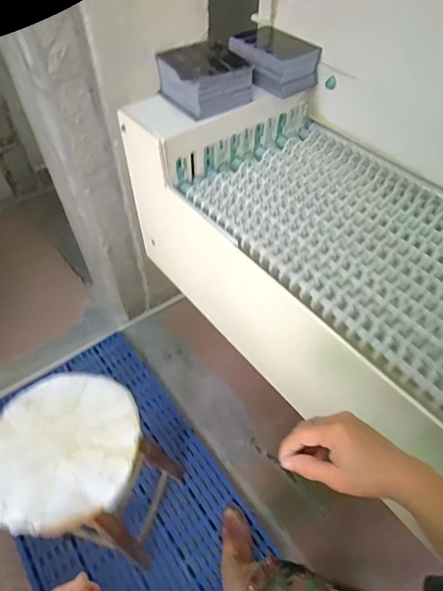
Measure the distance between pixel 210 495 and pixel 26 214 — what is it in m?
1.827

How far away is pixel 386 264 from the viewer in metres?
0.674

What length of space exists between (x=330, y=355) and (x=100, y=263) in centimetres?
109.5

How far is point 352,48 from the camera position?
2.527 feet

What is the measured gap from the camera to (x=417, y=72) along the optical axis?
0.702m

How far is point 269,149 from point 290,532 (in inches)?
45.33

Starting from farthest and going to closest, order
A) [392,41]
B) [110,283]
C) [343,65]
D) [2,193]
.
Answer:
[2,193]
[110,283]
[343,65]
[392,41]

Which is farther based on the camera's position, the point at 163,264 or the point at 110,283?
the point at 110,283

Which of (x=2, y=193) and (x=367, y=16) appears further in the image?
(x=2, y=193)

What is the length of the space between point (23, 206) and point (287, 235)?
1.996 meters

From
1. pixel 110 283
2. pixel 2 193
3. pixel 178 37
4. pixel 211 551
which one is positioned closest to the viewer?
pixel 178 37

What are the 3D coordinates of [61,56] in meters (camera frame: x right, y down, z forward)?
(-0.357, -0.533, 0.872)

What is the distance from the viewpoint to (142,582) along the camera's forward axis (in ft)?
3.616

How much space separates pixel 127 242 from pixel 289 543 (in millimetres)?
1106

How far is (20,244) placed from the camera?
7.272 feet

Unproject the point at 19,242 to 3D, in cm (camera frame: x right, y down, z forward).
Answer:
(-114.4, -30.2, 221.4)

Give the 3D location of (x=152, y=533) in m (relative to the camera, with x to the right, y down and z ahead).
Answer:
(-0.208, 0.714, 1.174)

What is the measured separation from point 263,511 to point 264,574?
55.1cm

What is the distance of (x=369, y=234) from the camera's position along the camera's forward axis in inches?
28.33

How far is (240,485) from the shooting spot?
1314 mm

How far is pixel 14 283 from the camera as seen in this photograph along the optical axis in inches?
84.52

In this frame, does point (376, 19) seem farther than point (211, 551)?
No

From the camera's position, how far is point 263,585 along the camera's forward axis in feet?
2.374
